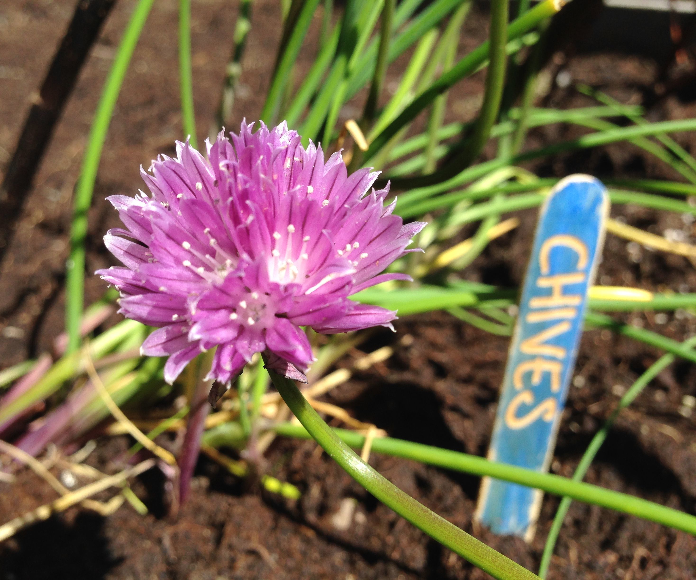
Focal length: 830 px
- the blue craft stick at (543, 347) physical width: 18 millimetres.
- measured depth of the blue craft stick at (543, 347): 227 millimetres.
